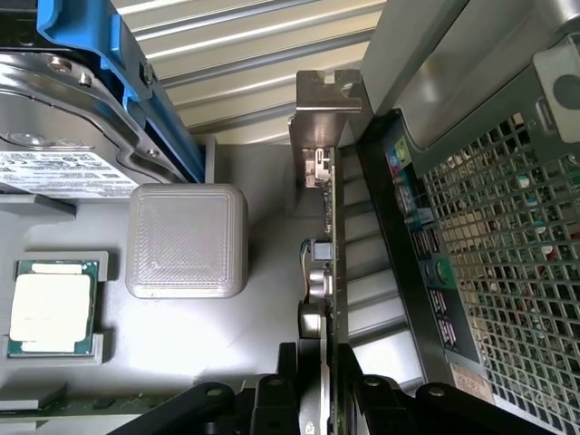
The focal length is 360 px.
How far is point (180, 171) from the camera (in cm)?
16.5
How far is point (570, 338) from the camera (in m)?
0.110
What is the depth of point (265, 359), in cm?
21.5
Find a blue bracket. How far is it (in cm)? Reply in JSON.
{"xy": [135, 74], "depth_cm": 9.5}
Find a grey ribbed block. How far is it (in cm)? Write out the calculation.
Location: (186, 239)
Edges: (128, 241), (247, 241)
Size in the image = 247 - 128 = 119 px
Actual size ≈ 2.8 cm
Distance = focal length · actual size / size in the image = 360 · 2.8 / 119 = 8.5 cm
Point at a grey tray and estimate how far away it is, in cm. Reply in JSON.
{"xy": [236, 327], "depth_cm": 21.6}
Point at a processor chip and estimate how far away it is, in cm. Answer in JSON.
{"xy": [51, 307], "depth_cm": 20.0}
